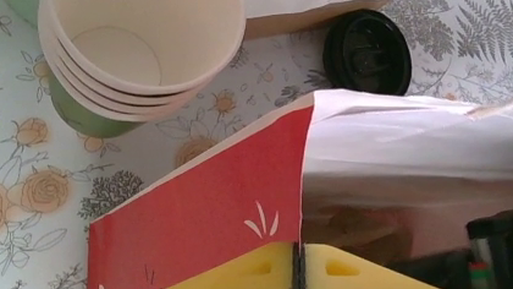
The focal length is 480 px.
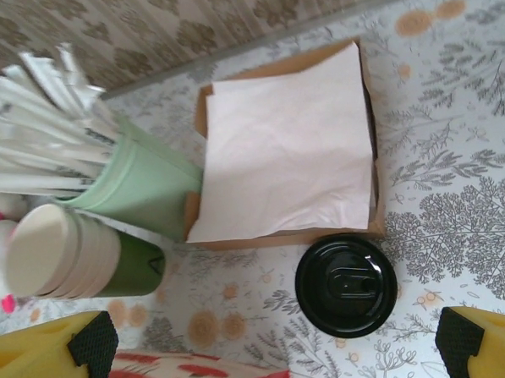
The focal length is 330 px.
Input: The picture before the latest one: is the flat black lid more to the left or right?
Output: Right.
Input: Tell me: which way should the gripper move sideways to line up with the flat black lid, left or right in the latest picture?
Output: Right.
